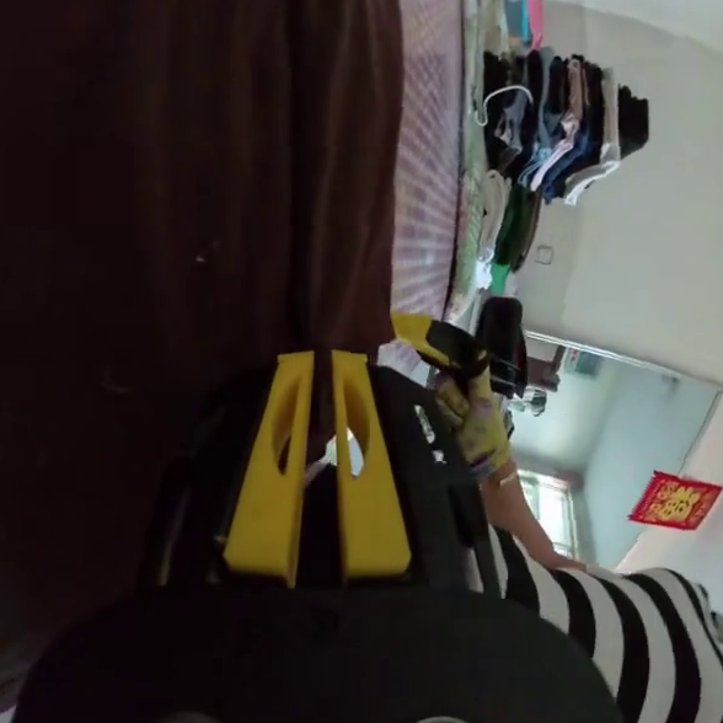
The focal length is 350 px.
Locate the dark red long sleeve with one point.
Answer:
(49, 221)

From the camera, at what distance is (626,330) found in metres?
1.875

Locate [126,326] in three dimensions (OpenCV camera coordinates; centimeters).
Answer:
(-8.4, -1.2, 10.5)

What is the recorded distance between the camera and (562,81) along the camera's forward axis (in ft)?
1.965

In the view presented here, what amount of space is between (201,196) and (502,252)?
862mm

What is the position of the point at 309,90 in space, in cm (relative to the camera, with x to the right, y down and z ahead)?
(-2.5, -14.3, 14.8)

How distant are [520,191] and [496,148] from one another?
0.133 metres

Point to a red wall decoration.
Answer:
[676,501]

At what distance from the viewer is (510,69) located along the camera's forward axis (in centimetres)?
64.8

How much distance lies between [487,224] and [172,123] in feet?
2.817

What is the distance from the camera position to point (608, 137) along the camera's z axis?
0.632 m

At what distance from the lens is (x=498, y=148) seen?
786mm

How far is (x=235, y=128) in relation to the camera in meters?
0.122

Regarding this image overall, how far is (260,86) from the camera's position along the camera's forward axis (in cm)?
12.4

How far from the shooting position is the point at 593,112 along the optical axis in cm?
61.9
